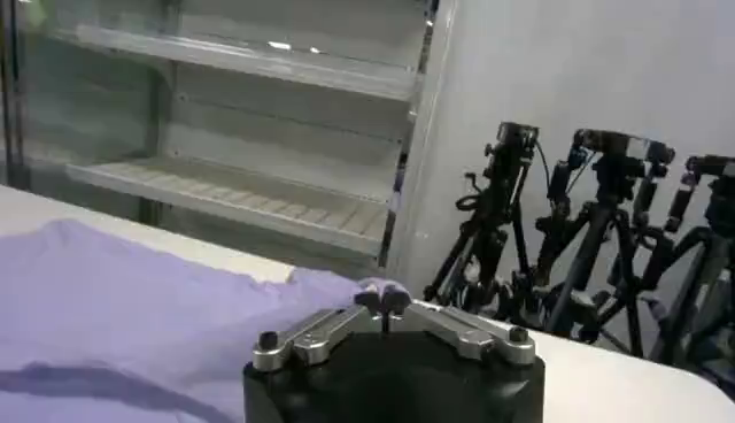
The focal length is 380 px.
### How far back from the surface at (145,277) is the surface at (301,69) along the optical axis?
417mm

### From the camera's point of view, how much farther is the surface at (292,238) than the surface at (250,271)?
804mm

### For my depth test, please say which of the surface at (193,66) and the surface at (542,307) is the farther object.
the surface at (193,66)

